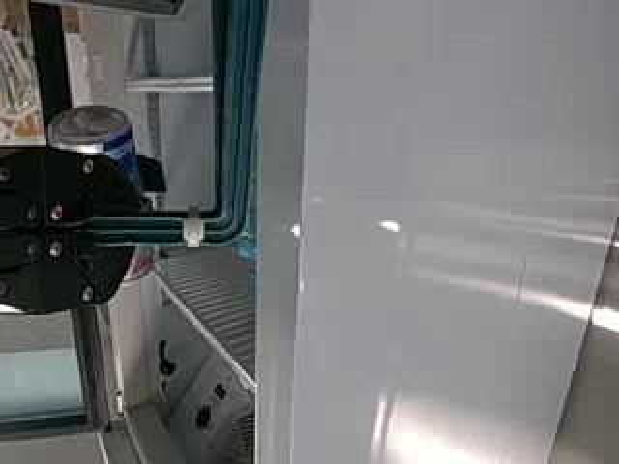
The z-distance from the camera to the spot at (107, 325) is 27.5 in.
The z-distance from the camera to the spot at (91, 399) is 27.3 in.
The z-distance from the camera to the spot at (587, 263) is 19.5 in.
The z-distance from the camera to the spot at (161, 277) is 23.0 in.
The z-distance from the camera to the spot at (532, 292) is 16.8 in.
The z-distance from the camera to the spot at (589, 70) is 14.6 in.
